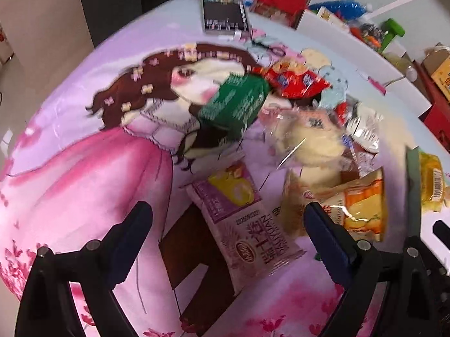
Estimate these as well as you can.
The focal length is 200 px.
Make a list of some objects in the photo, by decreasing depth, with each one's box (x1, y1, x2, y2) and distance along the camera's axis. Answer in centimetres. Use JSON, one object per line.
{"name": "red snack package", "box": [260, 57, 331, 99], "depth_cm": 20.2}
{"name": "red snack package", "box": [335, 101, 348, 126], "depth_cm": 19.1}
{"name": "green snack package", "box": [198, 74, 270, 139], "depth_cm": 18.3}
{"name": "clear plastic wrapped bread", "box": [260, 108, 351, 169], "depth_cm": 16.8}
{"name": "yellow snack package", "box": [278, 168, 387, 242], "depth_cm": 12.7}
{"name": "purple snack package", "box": [186, 162, 304, 294], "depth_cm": 12.6}

